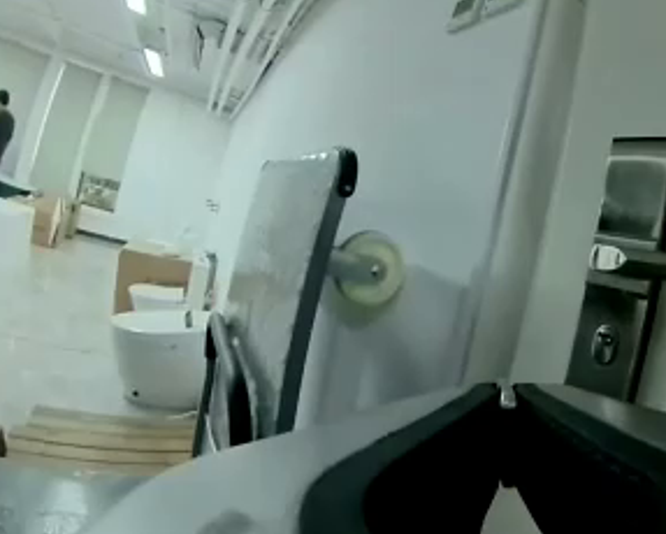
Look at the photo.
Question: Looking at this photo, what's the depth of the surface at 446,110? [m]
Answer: 0.573

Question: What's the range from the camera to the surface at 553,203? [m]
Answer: 0.314

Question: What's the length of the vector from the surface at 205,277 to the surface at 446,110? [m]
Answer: 2.602

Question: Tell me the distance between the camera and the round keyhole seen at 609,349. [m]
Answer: 0.232

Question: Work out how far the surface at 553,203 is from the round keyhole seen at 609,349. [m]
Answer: 0.167

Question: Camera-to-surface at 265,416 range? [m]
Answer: 0.572

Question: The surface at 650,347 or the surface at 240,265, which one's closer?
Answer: surface at 650,347

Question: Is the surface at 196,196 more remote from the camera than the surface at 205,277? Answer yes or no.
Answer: Yes.

